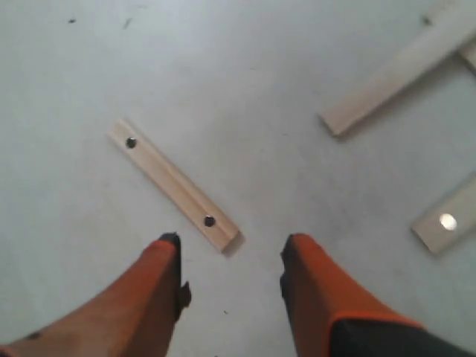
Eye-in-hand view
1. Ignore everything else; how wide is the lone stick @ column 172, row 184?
Roughly 1.8 centimetres.
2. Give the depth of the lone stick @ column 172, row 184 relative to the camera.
Roughly 24.2 centimetres.
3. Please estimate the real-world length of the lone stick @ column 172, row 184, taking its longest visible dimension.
Roughly 11.7 centimetres.
